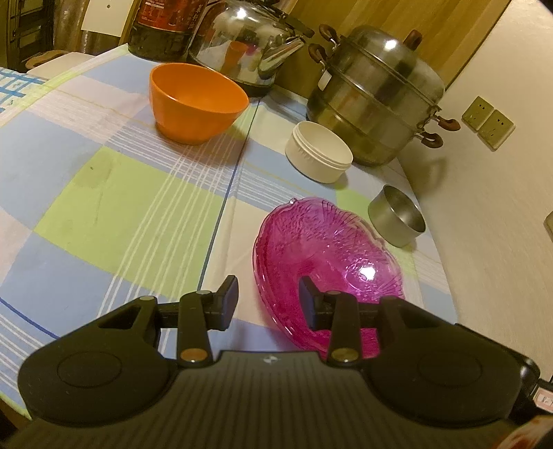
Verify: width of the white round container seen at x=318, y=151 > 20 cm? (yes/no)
No
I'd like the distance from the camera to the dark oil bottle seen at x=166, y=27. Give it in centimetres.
Roughly 40.4 cm
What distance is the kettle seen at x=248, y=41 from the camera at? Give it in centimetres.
Roughly 43.1 cm
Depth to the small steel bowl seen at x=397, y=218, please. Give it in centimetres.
Roughly 37.9 cm
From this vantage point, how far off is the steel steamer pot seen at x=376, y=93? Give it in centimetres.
Roughly 42.4 cm
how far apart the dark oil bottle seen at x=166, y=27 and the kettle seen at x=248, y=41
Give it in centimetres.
Roughly 18.5 cm
